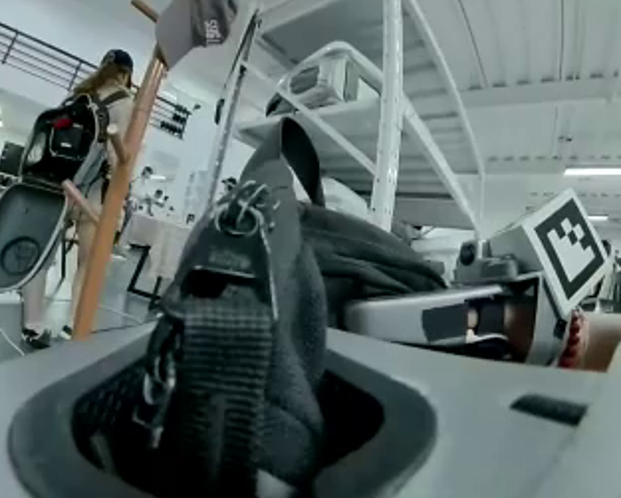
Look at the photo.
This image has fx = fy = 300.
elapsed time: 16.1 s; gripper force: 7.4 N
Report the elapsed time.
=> The elapsed time is 16.1 s.
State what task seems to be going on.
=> Handling a black bag by its strap
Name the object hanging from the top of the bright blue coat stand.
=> The stand is orange-brown, not blue; a grey cap.
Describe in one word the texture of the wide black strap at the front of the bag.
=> Ribbed
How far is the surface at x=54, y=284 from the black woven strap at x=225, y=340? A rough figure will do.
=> Approx. 252 cm.
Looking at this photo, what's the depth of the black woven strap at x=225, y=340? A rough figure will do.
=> Approx. 8 cm.
